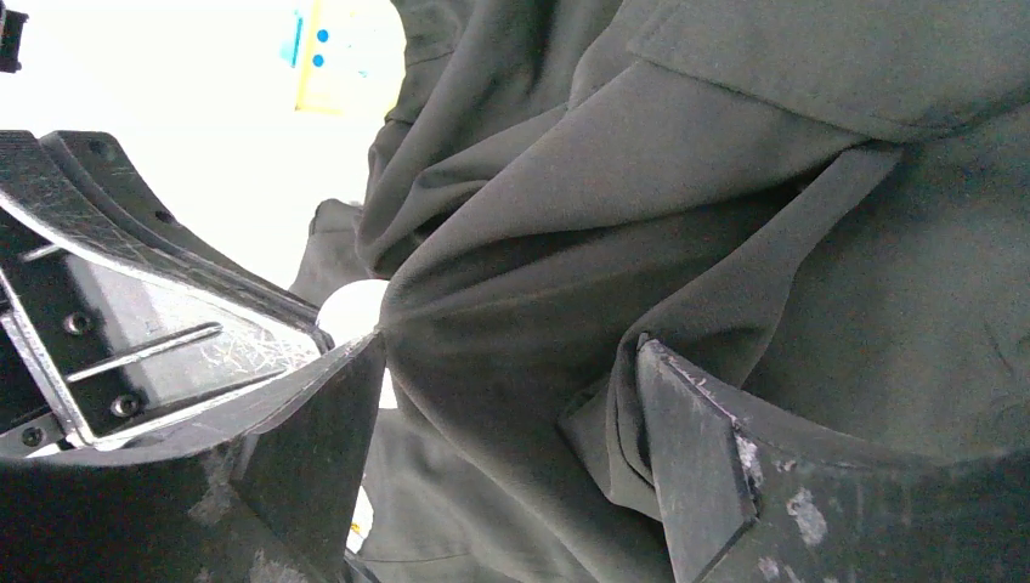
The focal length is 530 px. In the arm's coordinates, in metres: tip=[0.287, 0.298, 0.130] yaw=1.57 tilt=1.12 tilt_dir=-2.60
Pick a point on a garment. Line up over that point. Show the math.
Garment: pixel (612, 136)
Spot straight below the gripper: (576, 345)
Gap right in the image ≈ 0.016 m
Gap up in the image ≈ 0.063 m
Image right, in the arm's axes = (cos(yaw), sin(yaw)) = (cos(1.57), sin(1.57)) = (0.001, 1.000)
Image up, in the arm's axes = (-sin(yaw), cos(yaw)) = (-1.000, 0.001)
Move = gap right × image right + gap up × image up = 0.016 × (0.001, 1.000) + 0.063 × (-1.000, 0.001) = (-0.063, 0.016) m
Goal = tip + move = (0.287, 0.298) + (-0.063, 0.016) = (0.224, 0.314) m
Distance to move = √((-0.063)² + 0.016²) = 0.065 m
Lined up to begin with (within 0.02 m)? 0.065 ≥ 0.02, so no
